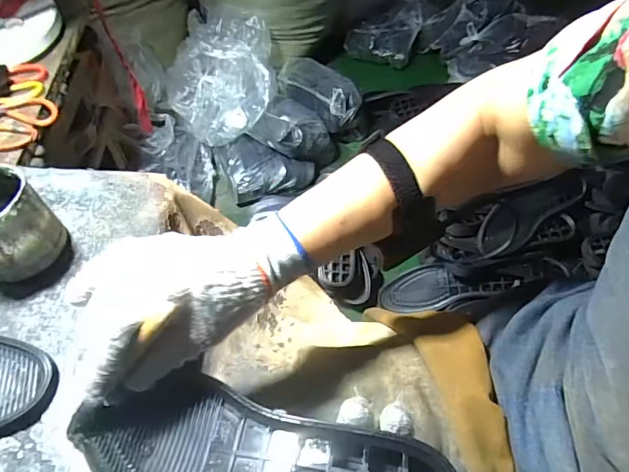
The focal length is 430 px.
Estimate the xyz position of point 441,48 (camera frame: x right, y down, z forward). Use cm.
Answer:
(44.0, -64.8, 152.6)

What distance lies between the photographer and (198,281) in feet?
1.018

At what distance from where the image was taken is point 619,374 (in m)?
0.225

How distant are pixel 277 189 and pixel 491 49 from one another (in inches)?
31.94

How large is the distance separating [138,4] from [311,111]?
22.97 inches

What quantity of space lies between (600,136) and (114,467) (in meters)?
0.401

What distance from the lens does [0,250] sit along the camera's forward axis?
1.345 feet

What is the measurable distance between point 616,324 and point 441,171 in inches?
6.36

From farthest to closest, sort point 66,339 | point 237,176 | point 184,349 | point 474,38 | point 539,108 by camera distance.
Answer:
point 474,38 > point 237,176 > point 66,339 > point 184,349 > point 539,108

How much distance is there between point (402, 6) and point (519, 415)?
163.2 centimetres

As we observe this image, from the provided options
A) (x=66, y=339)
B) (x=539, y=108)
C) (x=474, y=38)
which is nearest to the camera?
(x=539, y=108)

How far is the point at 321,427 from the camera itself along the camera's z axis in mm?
282

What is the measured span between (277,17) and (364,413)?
1.310 m

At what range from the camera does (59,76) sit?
770mm

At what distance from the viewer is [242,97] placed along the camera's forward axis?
1209 mm

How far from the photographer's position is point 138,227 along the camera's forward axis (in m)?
0.477

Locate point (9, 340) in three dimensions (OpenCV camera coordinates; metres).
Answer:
(-0.286, 0.098, 0.402)

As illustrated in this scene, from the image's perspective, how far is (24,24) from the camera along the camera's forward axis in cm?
79.5

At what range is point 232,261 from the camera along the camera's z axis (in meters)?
0.333

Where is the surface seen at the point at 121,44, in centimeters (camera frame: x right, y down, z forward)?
(-53.2, -52.8, 120.4)

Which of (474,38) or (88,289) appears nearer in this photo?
(88,289)

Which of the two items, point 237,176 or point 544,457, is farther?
point 237,176
